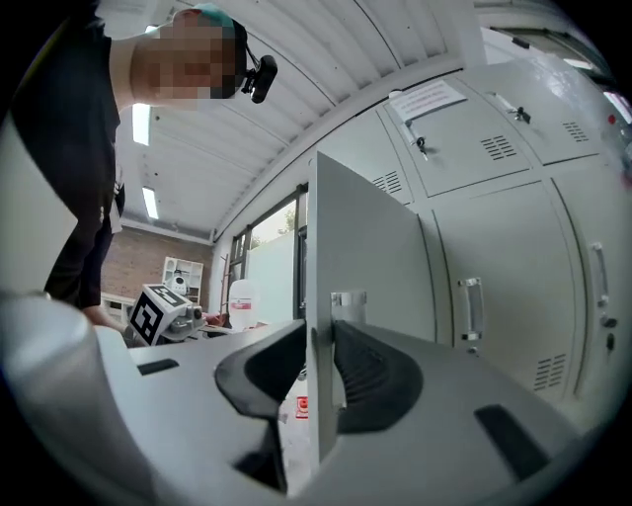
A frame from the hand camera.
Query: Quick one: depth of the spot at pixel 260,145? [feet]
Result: 5.3
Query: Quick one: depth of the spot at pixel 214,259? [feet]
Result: 12.2
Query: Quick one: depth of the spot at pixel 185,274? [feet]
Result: 10.4
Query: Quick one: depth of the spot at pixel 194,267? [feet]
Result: 11.0
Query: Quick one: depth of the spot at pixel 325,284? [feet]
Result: 0.4
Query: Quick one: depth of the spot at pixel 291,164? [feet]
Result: 5.6
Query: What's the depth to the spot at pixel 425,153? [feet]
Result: 0.9
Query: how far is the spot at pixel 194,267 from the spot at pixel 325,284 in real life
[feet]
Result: 15.4
